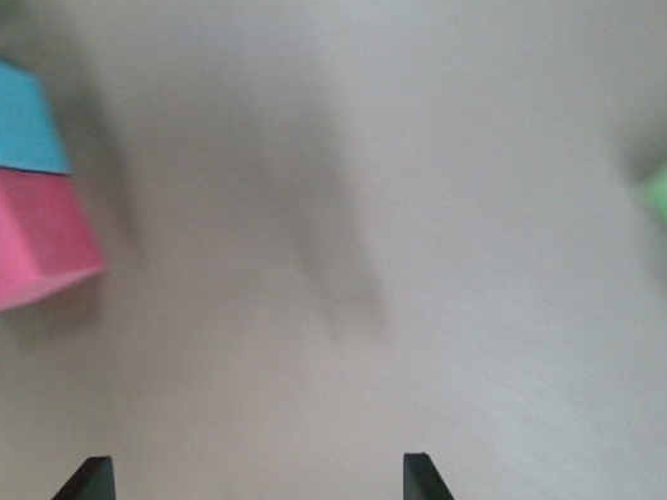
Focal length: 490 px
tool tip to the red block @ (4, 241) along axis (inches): 3.3
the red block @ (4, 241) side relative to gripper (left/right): left
